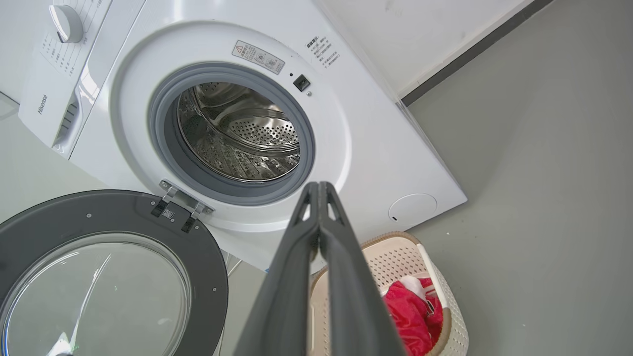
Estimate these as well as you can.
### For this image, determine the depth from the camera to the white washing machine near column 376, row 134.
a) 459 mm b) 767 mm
a) 459 mm

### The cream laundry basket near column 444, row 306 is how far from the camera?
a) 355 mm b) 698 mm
a) 355 mm

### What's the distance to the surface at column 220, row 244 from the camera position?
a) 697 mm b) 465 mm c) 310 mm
a) 697 mm

